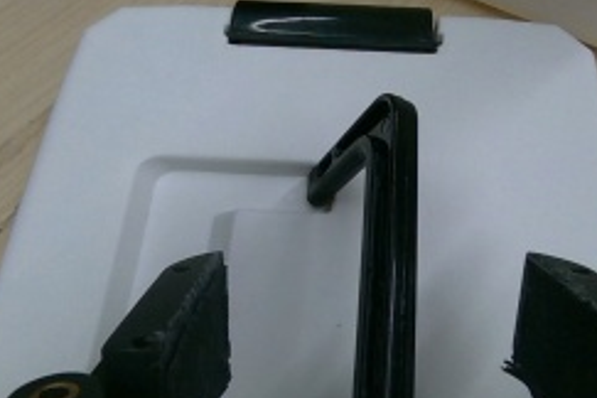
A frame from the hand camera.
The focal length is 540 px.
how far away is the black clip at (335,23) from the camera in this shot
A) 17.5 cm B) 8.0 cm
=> A
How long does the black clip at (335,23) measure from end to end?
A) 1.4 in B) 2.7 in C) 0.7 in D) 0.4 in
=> B
